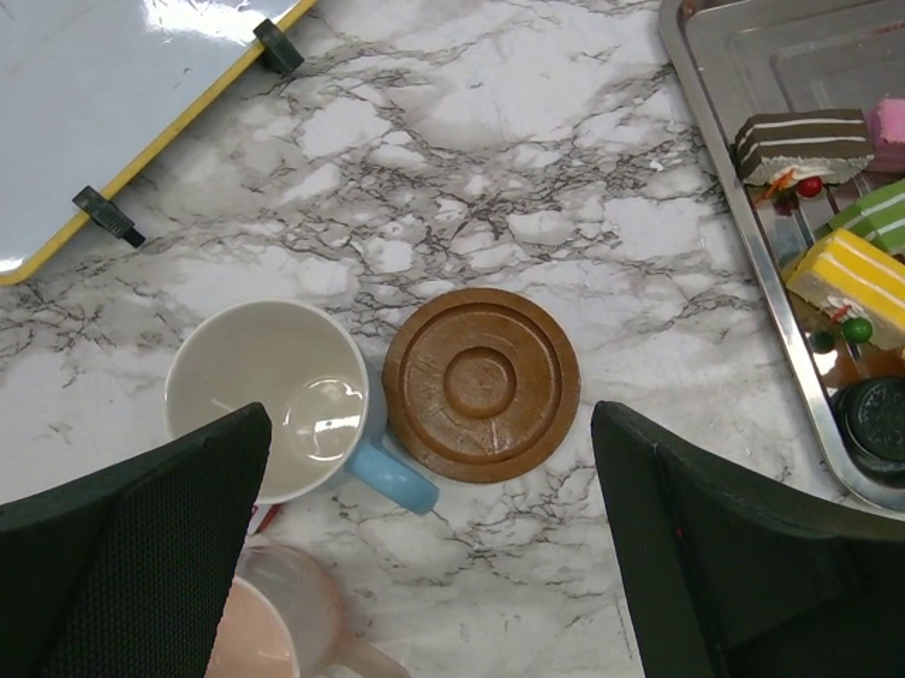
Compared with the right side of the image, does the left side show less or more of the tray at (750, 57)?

less

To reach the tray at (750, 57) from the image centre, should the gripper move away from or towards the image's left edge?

away from

